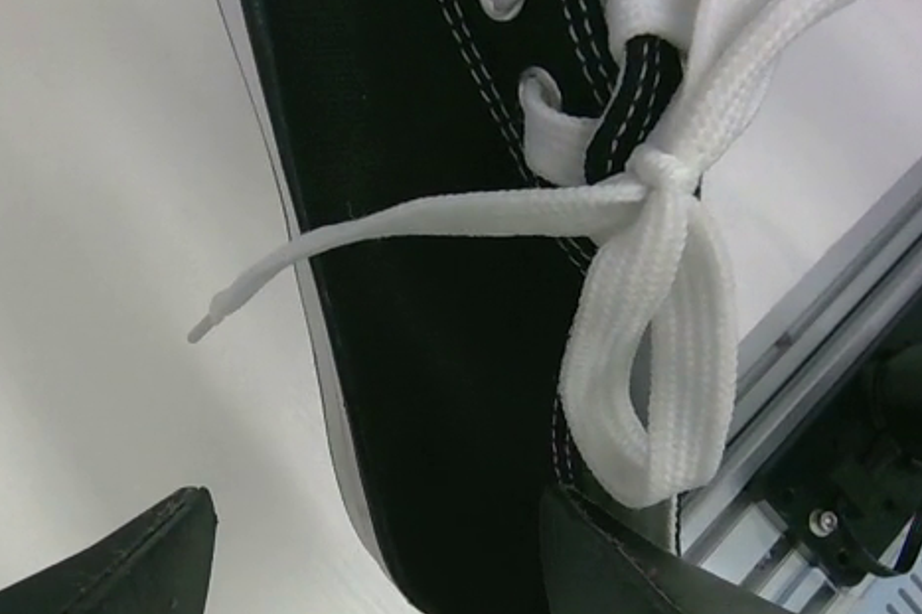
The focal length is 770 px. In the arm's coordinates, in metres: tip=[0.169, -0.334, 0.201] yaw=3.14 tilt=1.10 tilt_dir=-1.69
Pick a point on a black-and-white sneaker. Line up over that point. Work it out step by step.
Black-and-white sneaker: at (459, 85)
Going straight down, the gripper lands at: (358, 514)
Error right in the image ≈ 0.005 m
Error up in the image ≈ 0.062 m
Image right, in the arm's axes = (cos(yaw), sin(yaw)) = (cos(3.14), sin(3.14)) = (-1.000, 0.002)
Image up, in the arm's axes = (-sin(yaw), cos(yaw)) = (-0.002, -1.000)
Move = error right * image right + error up * image up = 0.005 * (-1.000, 0.002) + 0.062 * (-0.002, -1.000) = (-0.005, -0.062) m
New position = tip + move = (0.169, -0.334) + (-0.005, -0.062) = (0.164, -0.396) m
Length of the move = sqrt((-0.005)^2 + (-0.062)^2) = 0.062 m
Lined up before moving (within 0.02 m)? 0.062 >= 0.02, so no
